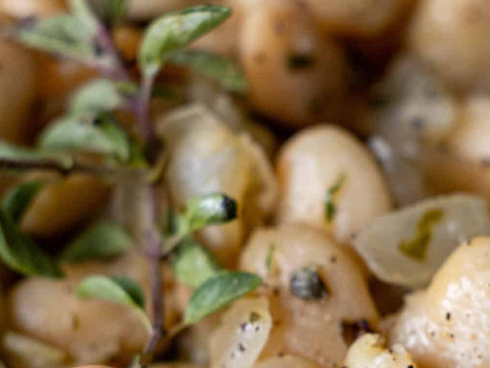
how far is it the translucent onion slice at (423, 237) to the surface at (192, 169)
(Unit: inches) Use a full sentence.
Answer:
As the crow flies, the translucent onion slice at (423, 237) to the surface at (192, 169) is 1.0 in.
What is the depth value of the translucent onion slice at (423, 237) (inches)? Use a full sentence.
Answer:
Looking through the camera, the translucent onion slice at (423, 237) is about 7.7 in away.
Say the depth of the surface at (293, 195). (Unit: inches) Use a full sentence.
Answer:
Along the camera's viewing axis, the surface at (293, 195) is 7.9 in out.
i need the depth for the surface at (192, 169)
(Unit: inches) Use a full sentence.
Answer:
The distance between the camera and the surface at (192, 169) comes out to 7.9 in.
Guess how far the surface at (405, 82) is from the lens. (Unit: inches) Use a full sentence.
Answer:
The distance between the camera and the surface at (405, 82) comes out to 8.7 in.
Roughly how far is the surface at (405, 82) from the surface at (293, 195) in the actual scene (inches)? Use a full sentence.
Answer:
Going straight from the surface at (405, 82) to the surface at (293, 195) covers 1.2 in.
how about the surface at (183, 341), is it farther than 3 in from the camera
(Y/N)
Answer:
Y
